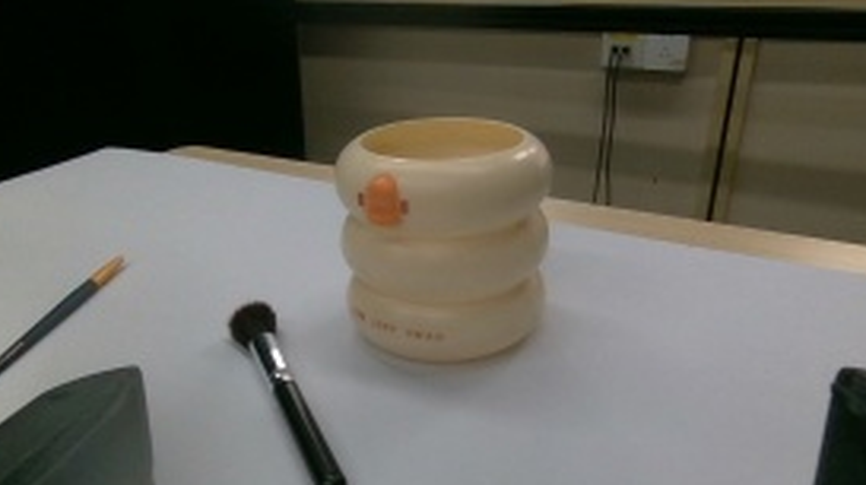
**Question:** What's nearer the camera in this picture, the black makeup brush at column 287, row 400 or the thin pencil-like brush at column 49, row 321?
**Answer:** black makeup brush

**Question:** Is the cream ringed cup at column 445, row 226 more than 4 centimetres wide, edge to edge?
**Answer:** Yes

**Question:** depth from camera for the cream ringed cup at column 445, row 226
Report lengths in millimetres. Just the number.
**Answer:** 295

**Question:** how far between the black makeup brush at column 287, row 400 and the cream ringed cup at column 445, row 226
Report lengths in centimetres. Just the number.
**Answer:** 10.2

